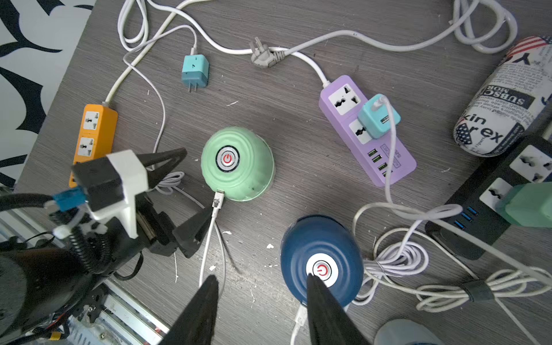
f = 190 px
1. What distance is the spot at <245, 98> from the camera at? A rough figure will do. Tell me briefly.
The spot at <245, 98> sits about 35 cm away.
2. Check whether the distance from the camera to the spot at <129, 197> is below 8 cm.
No
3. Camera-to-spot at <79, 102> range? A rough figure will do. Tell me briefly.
Estimated at 43 cm.
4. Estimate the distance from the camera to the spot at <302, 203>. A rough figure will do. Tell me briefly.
I'd say 31 cm.
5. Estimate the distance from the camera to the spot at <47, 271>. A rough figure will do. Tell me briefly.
16 cm, roughly.
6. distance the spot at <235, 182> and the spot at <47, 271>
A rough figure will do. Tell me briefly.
That's roughly 18 cm.
